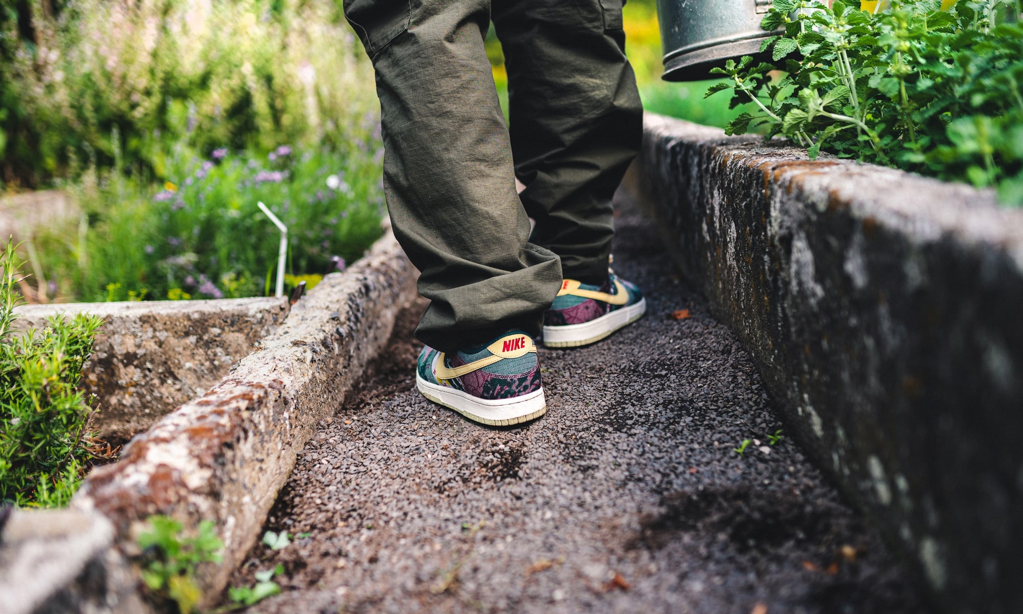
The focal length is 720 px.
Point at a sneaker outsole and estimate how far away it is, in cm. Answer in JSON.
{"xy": [486, 405], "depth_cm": 114.3}
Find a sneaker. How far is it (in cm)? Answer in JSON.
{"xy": [486, 380], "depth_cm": 114.6}
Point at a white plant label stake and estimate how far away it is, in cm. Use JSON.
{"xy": [281, 250], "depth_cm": 142.0}
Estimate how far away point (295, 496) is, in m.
1.015
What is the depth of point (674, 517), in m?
0.898
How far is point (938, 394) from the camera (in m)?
0.666
